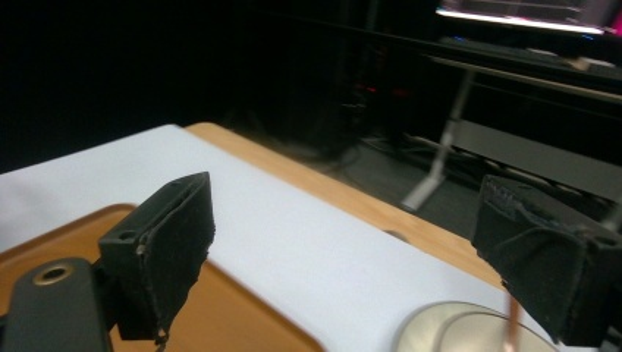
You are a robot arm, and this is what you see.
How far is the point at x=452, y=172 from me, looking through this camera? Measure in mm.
1951
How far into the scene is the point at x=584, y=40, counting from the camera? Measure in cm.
131.5
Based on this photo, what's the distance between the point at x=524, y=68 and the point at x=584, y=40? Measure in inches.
25.1
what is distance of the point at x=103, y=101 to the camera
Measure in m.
1.147
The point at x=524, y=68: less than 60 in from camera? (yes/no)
yes
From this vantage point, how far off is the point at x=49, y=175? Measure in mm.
521
